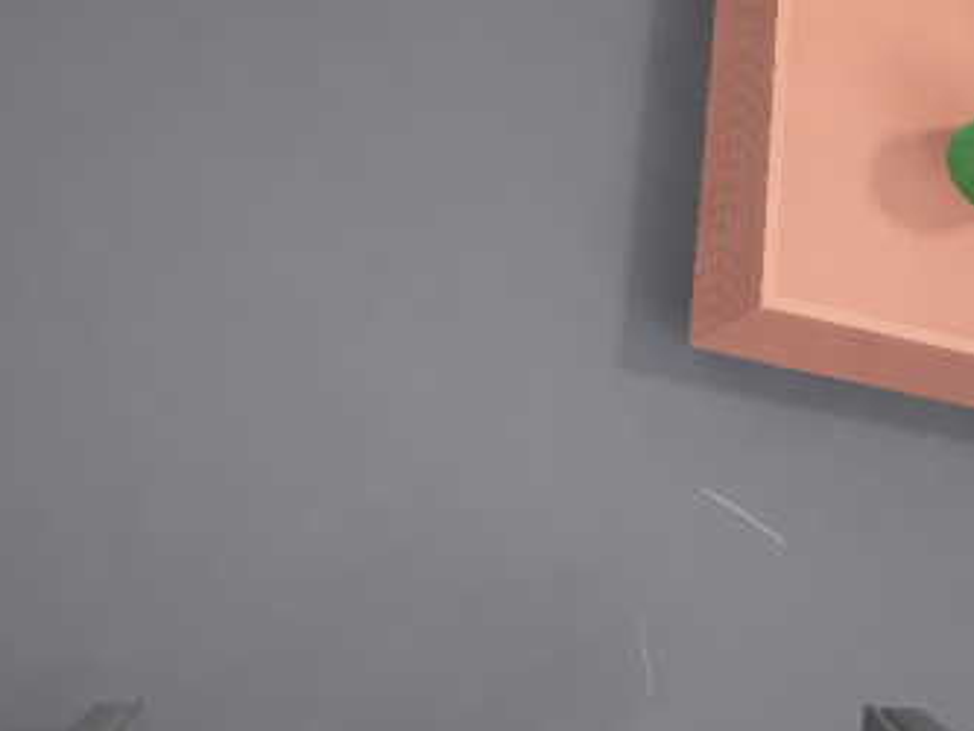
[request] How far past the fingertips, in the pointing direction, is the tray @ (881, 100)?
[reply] Still 96 mm.
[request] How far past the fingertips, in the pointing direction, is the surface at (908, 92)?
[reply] Still 98 mm.
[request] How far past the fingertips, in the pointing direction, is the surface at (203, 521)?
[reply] Still 30 mm.
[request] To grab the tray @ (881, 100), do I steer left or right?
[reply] Right, judging by the image.
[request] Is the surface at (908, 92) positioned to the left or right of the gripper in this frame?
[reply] I'd say right.
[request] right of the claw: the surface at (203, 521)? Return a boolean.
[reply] false
